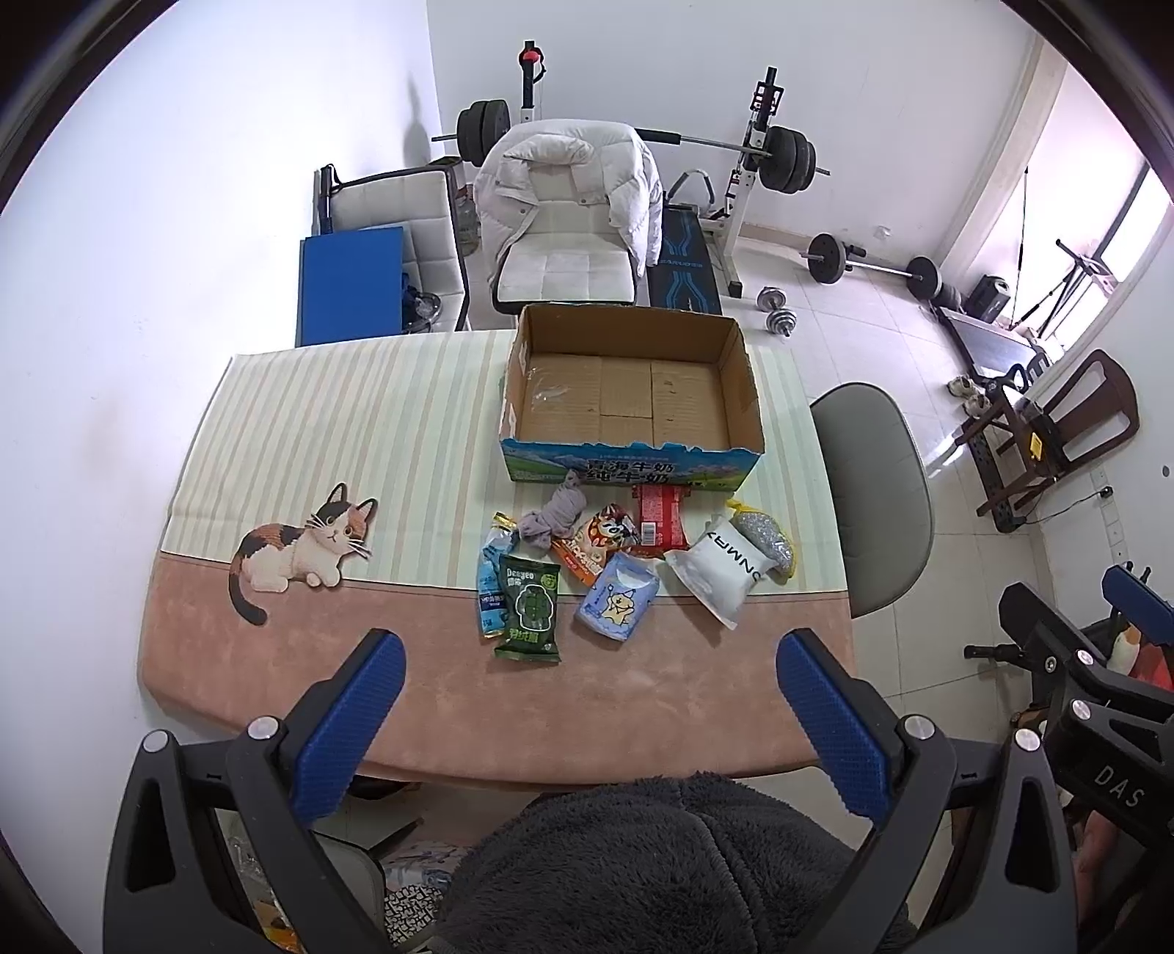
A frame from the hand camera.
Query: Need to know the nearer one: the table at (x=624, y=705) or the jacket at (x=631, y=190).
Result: The table.
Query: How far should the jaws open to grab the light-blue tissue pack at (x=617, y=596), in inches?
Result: 2.9 inches.
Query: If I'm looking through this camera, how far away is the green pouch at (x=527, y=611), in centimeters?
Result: 53.5 centimeters.
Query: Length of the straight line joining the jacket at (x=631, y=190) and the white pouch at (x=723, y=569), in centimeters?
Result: 126.3 centimeters.
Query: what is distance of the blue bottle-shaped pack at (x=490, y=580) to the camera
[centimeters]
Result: 55.6 centimeters.
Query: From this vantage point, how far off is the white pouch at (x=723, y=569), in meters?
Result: 0.538 meters.
